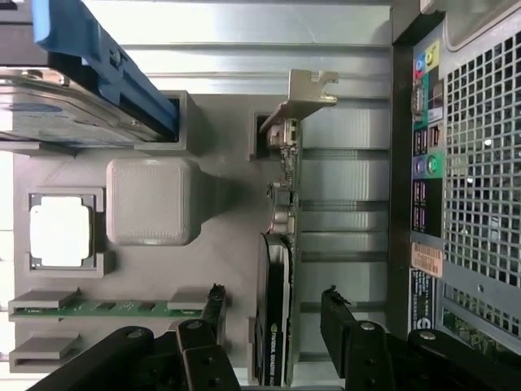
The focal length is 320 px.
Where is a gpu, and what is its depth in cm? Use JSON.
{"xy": [281, 244], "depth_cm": 17.2}
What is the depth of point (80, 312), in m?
0.219
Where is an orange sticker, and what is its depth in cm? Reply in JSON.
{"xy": [426, 261], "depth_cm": 21.1}
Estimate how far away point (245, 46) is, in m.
0.245
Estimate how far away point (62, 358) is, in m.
0.223
